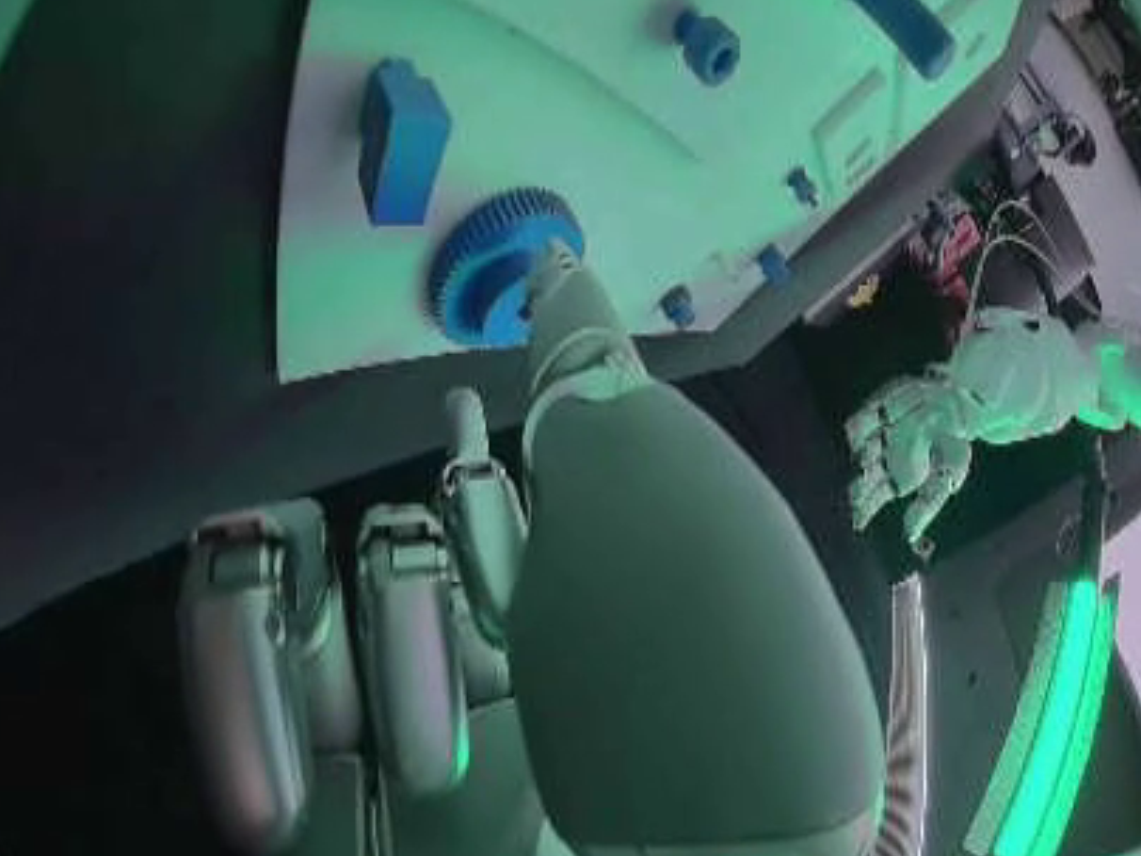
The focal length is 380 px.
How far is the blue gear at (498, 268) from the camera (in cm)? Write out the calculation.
Actual size ~ 5.4 cm
Edge pixels: (454, 336), (548, 192)
Size in the image = sqrt((548 - 454)**2 + (336 - 192)**2) = 172 px
Depth = focal length * actual size / size in the image = 380 * 5.4 / 172 = 11.9 cm
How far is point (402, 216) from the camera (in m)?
0.069
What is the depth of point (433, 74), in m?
0.067
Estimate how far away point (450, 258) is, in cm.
11.3
